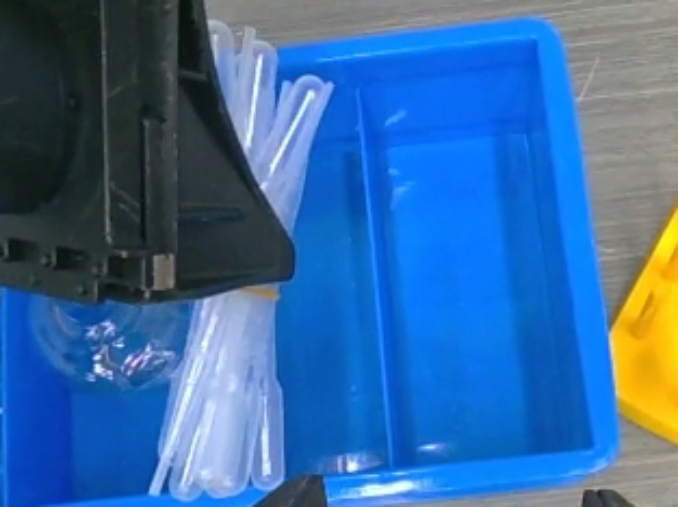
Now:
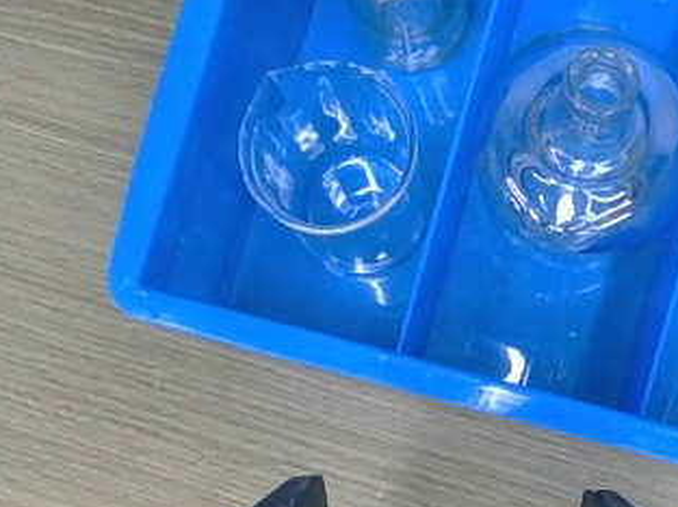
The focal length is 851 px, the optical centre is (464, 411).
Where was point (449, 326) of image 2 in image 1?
[87, 475]
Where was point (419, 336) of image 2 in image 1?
[44, 491]
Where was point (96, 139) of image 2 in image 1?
out of view
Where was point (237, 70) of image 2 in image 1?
out of view
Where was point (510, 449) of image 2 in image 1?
out of view
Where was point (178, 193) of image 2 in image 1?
out of view
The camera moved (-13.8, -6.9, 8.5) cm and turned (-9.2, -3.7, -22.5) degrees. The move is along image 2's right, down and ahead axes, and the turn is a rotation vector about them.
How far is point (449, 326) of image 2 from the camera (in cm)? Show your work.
Match in image 1: (87, 475)
Lens distortion: small
With the camera's turn undone = (87, 475) rotated by (9.2, 3.7, 22.5) degrees = (175, 204)
Shift in x = 175 - 449 = -274 px
Pixels from centre = 175 - 464 = -289 px
Depth = (focal length * move right - pixels from centre * move ahead) / shift = (851 * (-13.8) - (-289) * 8.5) / (-274) = (-11743.8 - (-2456.5)) / (-274) = -9287.3 / (-274) = 33.9 cm
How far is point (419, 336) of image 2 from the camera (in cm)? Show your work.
Match in image 1: (44, 491)
Lens distortion: small
With the camera's turn undone = (44, 491) rotated by (9.2, 3.7, 22.5) degrees = (132, 203)
Shift in x = 132 - 419 = -287 px
Pixels from centre = 132 - 464 = -332 px
Depth = (focal length * move right - pixels from centre * move ahead) / shift = (851 * (-13.8) - (-332) * 8.5) / (-287) = (-11743.8 - (-2822)) / (-287) = -8921.8 / (-287) = 31.1 cm
